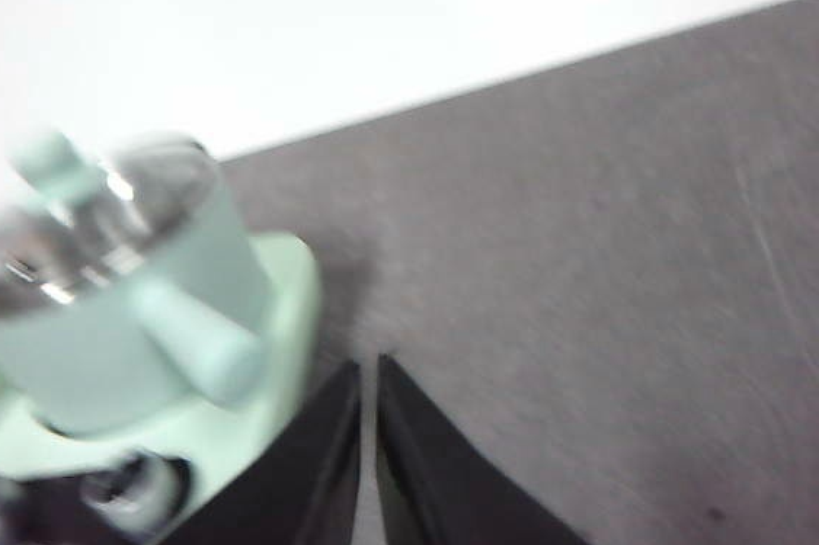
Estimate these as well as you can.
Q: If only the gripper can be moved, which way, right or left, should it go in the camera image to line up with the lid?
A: left
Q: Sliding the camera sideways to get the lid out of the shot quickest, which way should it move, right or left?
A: right
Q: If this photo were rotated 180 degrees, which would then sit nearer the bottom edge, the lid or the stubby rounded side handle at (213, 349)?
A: the lid
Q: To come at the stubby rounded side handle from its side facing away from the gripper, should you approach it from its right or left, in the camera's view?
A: left
